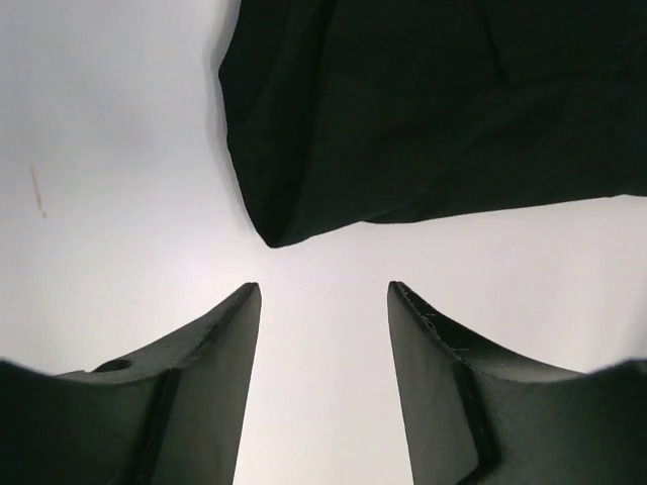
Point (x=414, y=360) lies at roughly 4.2 in from the camera.
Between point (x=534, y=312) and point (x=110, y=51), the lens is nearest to point (x=110, y=51).
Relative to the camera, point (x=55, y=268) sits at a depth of 7.7 in.
